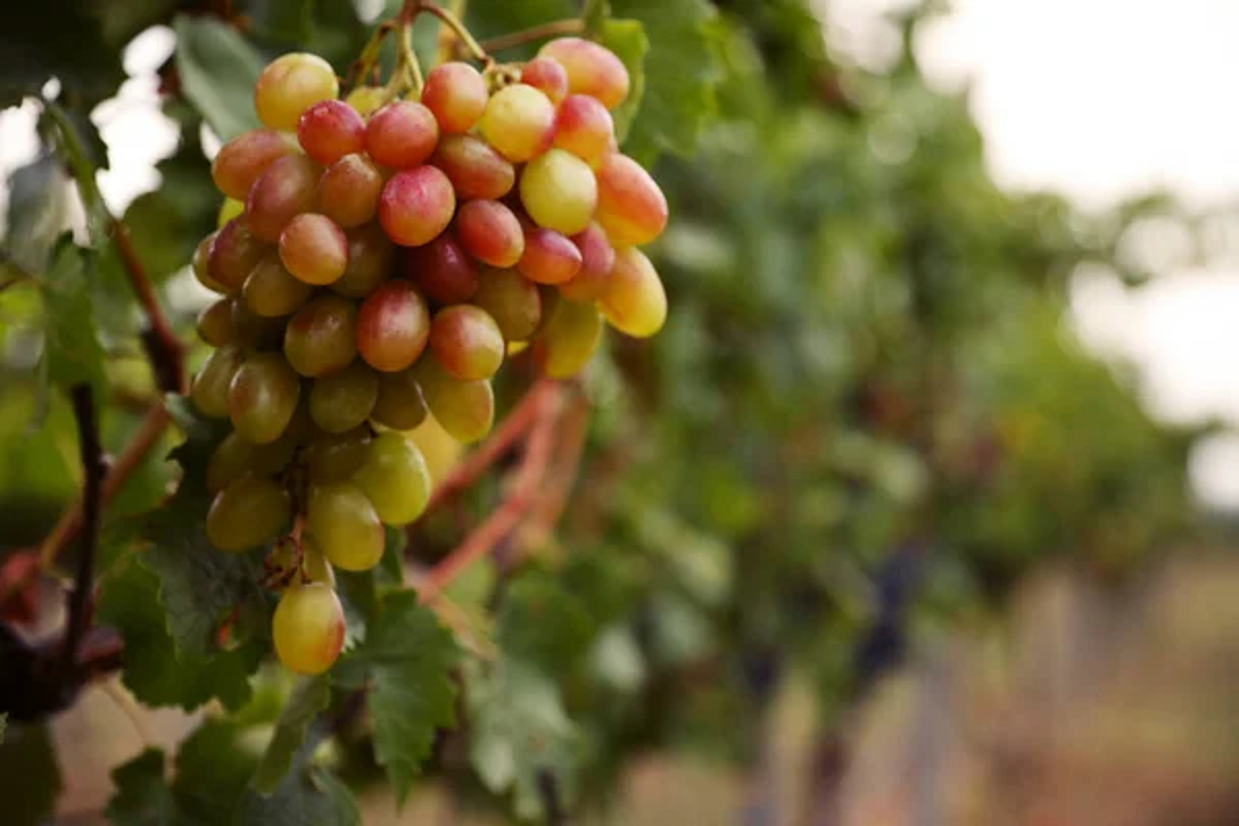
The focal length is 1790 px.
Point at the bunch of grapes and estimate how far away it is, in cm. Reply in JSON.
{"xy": [403, 292], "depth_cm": 48.3}
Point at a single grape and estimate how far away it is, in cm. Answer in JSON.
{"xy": [308, 628], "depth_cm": 48.7}
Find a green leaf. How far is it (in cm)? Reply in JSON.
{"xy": [405, 684], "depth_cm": 56.2}
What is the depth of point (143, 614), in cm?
54.3
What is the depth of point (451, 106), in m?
0.488
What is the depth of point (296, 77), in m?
0.500
